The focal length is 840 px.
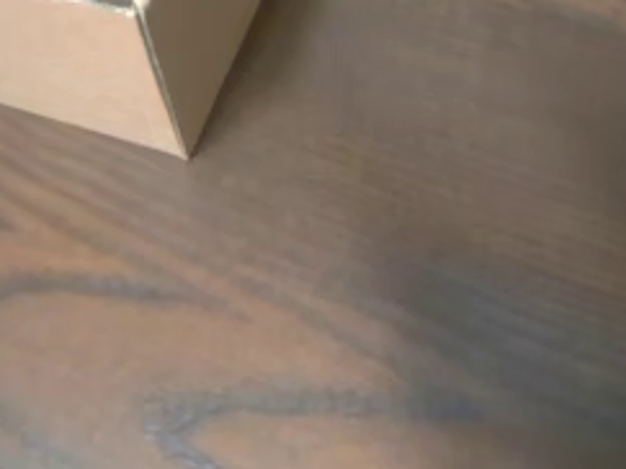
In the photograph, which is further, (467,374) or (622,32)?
(622,32)

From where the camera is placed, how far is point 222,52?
342mm

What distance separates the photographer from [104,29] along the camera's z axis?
267mm

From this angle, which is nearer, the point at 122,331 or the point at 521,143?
the point at 122,331

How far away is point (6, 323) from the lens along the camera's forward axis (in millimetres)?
320

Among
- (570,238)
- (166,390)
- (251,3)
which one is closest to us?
(166,390)

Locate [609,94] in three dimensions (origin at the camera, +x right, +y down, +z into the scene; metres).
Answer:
(0.126, -0.060, 0.355)

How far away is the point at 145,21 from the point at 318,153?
10.9cm

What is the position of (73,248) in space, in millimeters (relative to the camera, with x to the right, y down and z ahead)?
(-95, 5, 331)

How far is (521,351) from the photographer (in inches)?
12.30

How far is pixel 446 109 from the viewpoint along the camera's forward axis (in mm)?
353

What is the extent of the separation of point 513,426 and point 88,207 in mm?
184

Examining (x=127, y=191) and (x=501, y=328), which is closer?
(x=501, y=328)

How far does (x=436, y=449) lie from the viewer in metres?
0.299

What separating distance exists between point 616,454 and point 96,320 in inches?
7.67

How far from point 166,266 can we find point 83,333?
0.130ft

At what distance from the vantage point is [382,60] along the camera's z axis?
36.4 centimetres

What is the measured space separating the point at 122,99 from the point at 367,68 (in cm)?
10.9

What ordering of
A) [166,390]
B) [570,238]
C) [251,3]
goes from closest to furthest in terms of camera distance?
[166,390]
[570,238]
[251,3]

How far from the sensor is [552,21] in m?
0.370

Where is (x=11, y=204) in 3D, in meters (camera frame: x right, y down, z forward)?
(-0.123, -0.012, 0.340)

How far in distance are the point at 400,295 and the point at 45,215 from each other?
5.74 inches

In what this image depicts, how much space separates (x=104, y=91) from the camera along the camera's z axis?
0.313m
